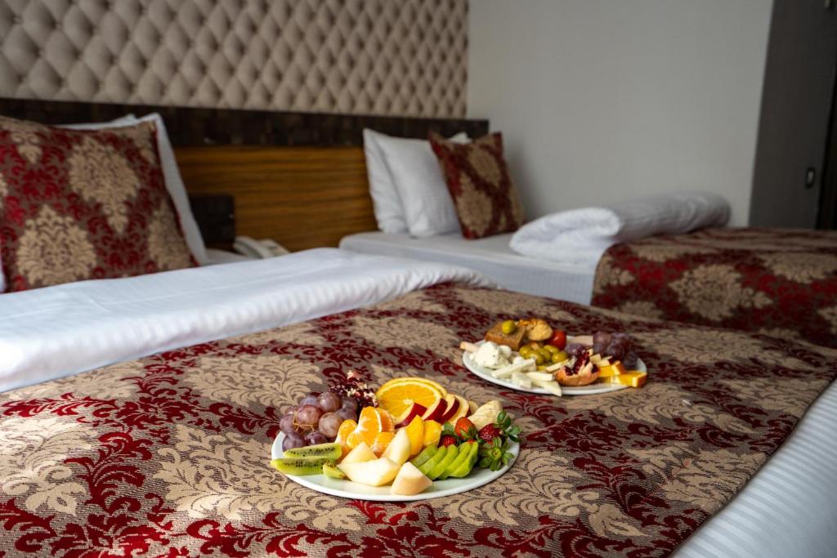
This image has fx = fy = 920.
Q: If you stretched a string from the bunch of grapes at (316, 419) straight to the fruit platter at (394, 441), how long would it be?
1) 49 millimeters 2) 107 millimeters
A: 2) 107 millimeters
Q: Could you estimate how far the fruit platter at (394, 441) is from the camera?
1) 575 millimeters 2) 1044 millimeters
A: 2) 1044 millimeters
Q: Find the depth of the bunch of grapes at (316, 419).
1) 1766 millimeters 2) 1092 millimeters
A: 2) 1092 millimeters
